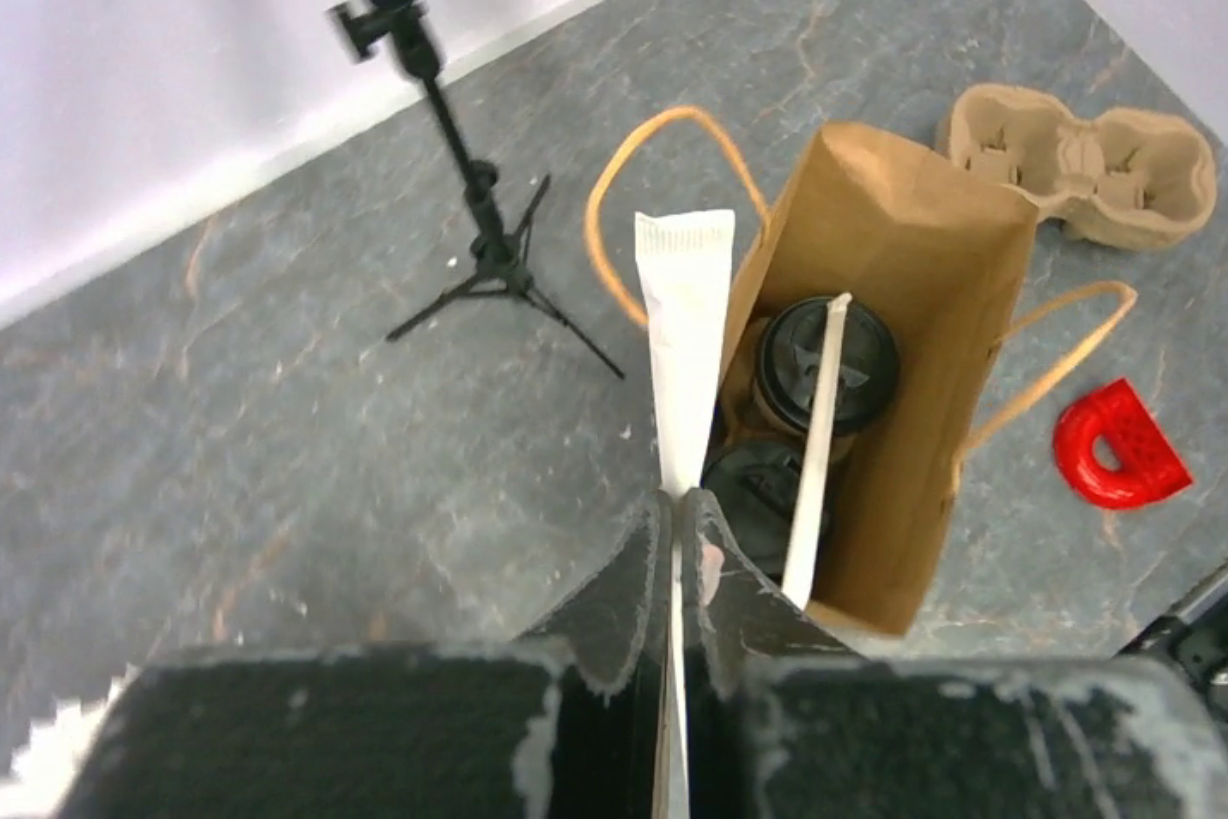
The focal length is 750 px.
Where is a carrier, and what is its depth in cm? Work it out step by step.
Pixel: (1081, 157)
Opposite edges: (939, 144), (1215, 194)
Apparent size = sqrt((1215 - 939)^2 + (194 - 144)^2) = 280 px
Real size ≈ 21.9 cm
Depth = focal length * real size / apparent size = 750 * 21.9 / 280 = 58.7 cm
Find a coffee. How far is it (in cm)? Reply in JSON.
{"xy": [869, 357], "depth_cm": 45.5}
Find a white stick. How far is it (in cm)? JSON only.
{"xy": [682, 321], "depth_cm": 13.3}
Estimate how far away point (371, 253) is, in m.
0.607
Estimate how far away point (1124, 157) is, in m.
0.610
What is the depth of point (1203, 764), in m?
0.031
